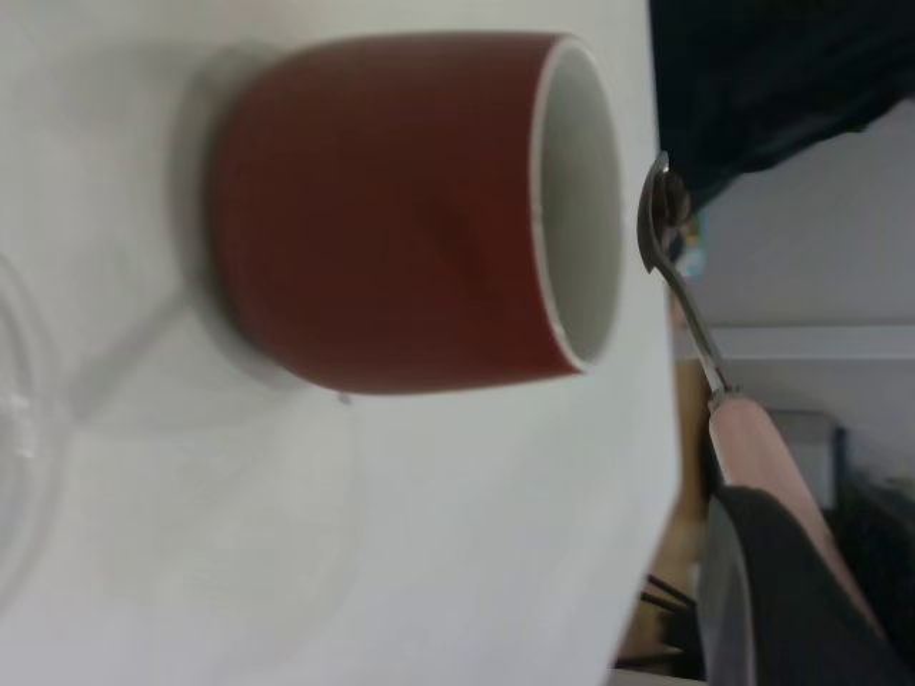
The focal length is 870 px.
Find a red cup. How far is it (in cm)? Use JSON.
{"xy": [386, 215], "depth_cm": 18.8}
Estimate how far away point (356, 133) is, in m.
0.194
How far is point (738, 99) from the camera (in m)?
1.021
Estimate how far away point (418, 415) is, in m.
0.327
